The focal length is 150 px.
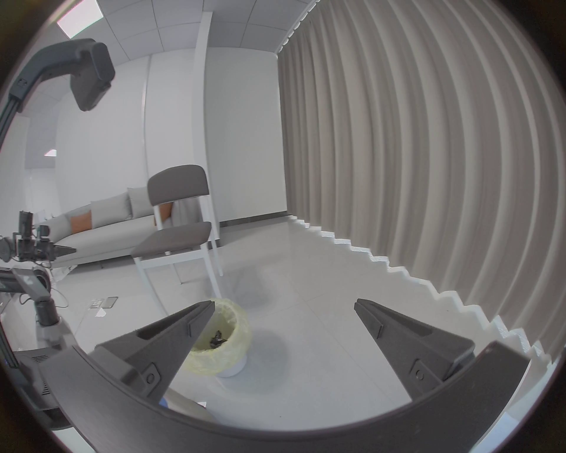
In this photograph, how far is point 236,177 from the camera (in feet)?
6.940

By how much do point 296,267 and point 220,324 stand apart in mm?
758

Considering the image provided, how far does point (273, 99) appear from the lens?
1978 millimetres

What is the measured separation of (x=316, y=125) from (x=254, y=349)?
1986 mm

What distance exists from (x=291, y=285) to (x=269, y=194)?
170.3 centimetres

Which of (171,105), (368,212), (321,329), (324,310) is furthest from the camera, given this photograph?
(171,105)

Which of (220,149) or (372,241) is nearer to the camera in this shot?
(372,241)

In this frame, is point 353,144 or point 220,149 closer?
point 353,144

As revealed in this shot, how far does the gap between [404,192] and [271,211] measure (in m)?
1.922

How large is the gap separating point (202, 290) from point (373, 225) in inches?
54.25

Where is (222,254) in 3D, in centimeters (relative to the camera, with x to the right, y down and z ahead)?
(-59.9, 26.8, 142.7)

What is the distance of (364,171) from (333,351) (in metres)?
1.199

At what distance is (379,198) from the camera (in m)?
0.996

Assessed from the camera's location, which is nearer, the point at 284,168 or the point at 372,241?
the point at 372,241

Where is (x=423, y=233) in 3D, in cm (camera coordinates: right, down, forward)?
(83.9, 3.9, 70.8)

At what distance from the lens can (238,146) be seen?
200.2 centimetres

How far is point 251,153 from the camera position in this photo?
210.0cm

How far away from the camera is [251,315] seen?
736 millimetres

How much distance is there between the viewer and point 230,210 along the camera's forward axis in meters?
2.205

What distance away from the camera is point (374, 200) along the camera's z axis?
109.3 centimetres

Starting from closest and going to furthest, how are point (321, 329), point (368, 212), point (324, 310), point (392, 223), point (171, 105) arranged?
point (321, 329), point (324, 310), point (392, 223), point (368, 212), point (171, 105)

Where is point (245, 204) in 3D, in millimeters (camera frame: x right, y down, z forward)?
(-568, -349, 2266)

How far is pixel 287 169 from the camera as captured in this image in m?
2.301
